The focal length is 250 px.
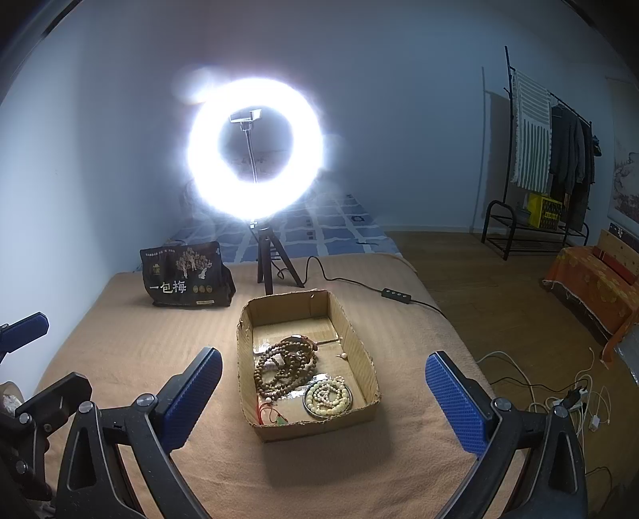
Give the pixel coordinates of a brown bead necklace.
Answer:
(286, 365)

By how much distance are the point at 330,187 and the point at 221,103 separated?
139.5cm

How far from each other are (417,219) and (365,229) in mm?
1057

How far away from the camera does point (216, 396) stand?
331 mm

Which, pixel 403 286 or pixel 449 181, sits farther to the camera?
pixel 449 181

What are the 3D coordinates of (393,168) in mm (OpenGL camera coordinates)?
(531, 805, -1634)

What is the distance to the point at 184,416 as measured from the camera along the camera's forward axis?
7.0 cm

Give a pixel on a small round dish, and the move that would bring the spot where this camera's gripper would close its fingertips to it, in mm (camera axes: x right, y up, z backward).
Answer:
(328, 393), offset (9, -134, -205)

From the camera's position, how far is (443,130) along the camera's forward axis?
4.820ft

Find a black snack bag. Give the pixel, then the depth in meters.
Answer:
[184, 276], 0.514 meters

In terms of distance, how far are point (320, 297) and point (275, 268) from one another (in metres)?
0.258

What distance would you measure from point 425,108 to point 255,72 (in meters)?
1.245

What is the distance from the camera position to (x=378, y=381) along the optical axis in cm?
35.7

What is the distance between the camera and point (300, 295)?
0.470m

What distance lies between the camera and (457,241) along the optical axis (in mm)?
1726

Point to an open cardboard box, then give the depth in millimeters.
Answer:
(362,355), 344 millimeters

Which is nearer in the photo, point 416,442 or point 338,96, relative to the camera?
point 416,442

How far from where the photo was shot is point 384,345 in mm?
427

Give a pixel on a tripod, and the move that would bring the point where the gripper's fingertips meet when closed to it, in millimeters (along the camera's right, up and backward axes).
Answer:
(265, 251), offset (-122, 92, -386)

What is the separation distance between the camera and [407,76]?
1.251m

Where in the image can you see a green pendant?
[279, 420]

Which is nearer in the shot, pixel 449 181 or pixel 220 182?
pixel 220 182

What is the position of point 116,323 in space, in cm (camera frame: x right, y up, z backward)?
(-52.9, -11.7, -46.2)
